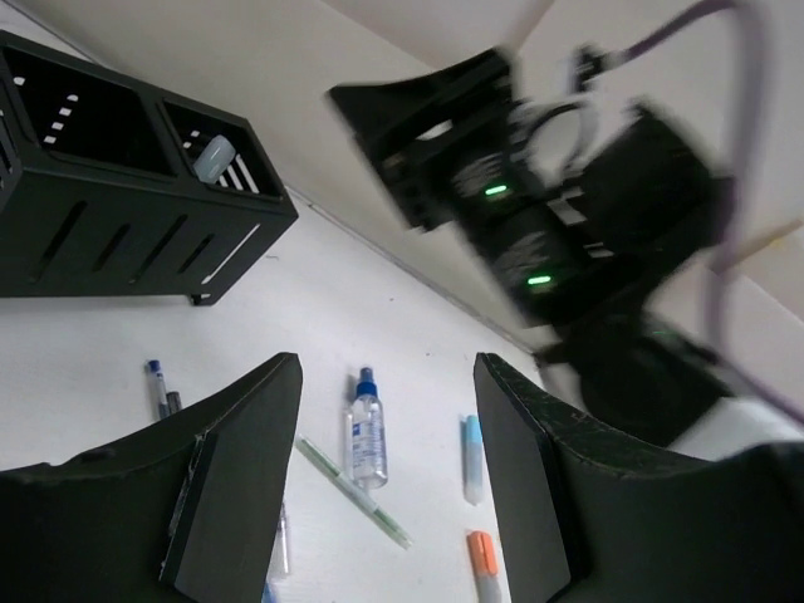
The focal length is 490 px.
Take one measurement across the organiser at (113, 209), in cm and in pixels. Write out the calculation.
True span ≈ 14.7 cm
Edges: (141, 295), (150, 85)
Span in pixels = √((150 - 141)² + (295 - 85)²) = 210 px
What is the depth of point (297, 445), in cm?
42.5
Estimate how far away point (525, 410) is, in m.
0.10
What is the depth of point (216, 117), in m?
0.38
